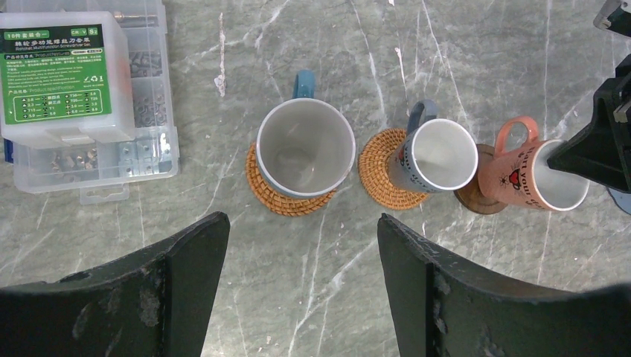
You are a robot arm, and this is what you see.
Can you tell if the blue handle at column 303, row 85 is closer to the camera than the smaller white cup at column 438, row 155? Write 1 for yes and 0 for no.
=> 1
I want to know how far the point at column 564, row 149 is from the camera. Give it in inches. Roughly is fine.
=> 12
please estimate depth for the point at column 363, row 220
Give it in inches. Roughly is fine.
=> 15
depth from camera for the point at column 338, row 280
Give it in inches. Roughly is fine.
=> 14
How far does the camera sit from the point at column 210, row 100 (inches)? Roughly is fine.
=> 14
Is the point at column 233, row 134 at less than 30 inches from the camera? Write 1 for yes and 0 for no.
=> 1
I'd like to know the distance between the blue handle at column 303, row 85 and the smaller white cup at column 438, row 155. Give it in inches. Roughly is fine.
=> 6
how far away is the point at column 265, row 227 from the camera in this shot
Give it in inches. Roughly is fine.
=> 14
